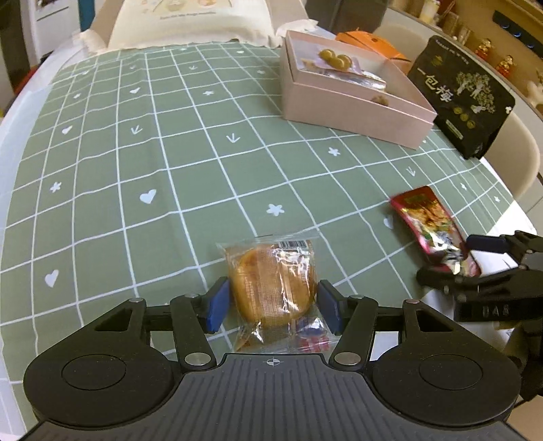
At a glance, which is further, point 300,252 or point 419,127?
point 419,127

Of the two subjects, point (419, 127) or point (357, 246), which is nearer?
point (357, 246)

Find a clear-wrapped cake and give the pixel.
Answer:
(271, 288)

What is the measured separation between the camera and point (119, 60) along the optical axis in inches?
12.82

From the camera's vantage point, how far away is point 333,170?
244mm

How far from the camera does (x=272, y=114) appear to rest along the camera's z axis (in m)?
0.279

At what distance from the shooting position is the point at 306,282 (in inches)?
5.65

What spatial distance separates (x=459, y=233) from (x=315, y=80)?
0.224 metres

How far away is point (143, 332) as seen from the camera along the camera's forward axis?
7.1 cm

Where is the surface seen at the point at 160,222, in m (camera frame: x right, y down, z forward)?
(-0.085, -0.002, 0.179)

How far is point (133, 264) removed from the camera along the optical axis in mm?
157

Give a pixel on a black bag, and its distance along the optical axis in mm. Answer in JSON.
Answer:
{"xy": [465, 98], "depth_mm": 314}

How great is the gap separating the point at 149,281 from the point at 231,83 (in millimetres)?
278

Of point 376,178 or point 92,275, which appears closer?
point 92,275

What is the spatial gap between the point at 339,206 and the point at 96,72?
0.446 m

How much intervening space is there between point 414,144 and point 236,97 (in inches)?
9.66

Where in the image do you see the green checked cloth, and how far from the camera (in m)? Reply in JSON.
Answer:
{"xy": [135, 163], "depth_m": 0.205}

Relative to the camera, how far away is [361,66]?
37.2 centimetres

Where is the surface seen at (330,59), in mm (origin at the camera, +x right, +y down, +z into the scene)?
(82, -234, 299)

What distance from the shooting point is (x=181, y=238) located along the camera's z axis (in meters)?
0.175

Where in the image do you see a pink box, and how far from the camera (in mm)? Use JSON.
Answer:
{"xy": [345, 108], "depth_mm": 261}
